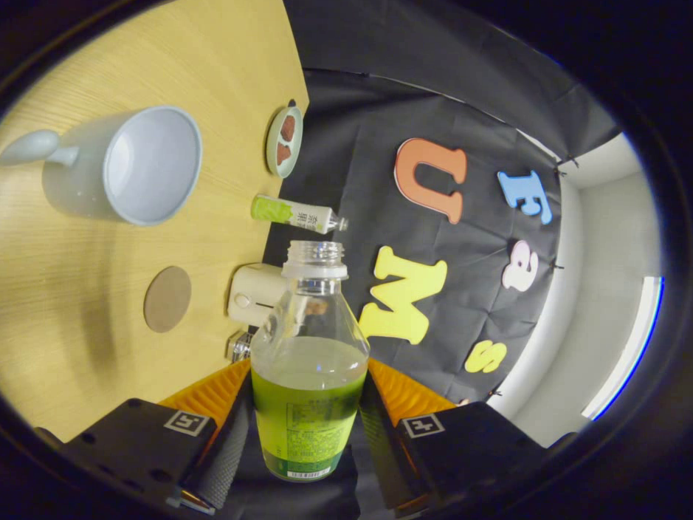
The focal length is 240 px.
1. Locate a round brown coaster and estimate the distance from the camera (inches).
(167, 298), 10.2 in
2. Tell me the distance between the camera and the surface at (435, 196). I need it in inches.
30.6
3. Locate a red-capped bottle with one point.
Not in frame.
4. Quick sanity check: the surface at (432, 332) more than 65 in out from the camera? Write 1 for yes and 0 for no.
0
